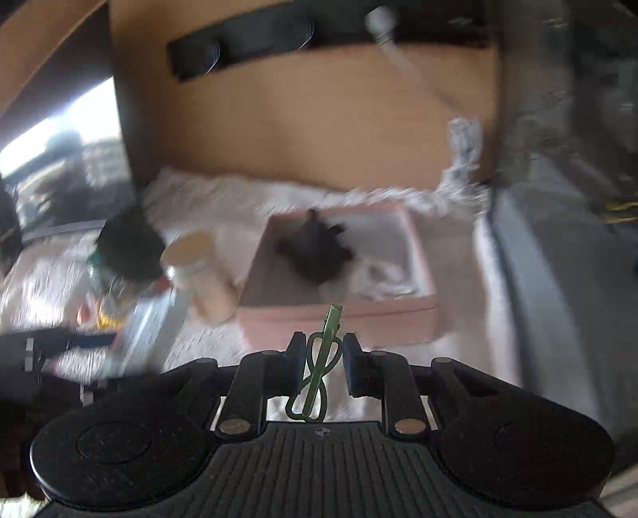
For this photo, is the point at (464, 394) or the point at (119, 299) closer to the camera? the point at (464, 394)
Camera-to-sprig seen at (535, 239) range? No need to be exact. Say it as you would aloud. not found
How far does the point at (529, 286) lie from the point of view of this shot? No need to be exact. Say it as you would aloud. two hundred thirty millimetres
